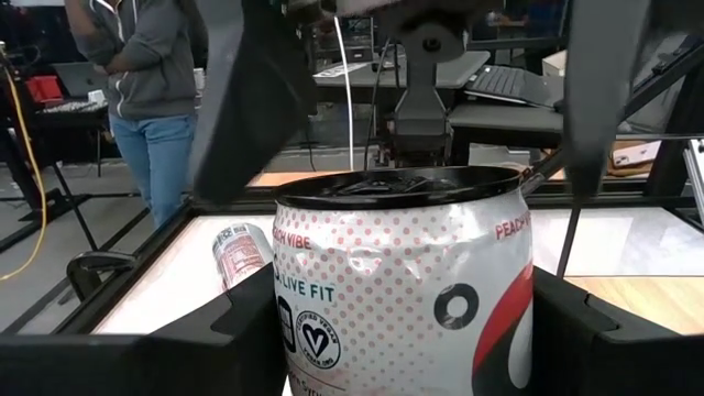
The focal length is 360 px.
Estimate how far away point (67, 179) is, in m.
2.957
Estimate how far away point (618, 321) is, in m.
0.062
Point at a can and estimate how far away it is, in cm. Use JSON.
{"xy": [404, 265], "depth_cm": 5.7}
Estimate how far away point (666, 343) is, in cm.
4.7
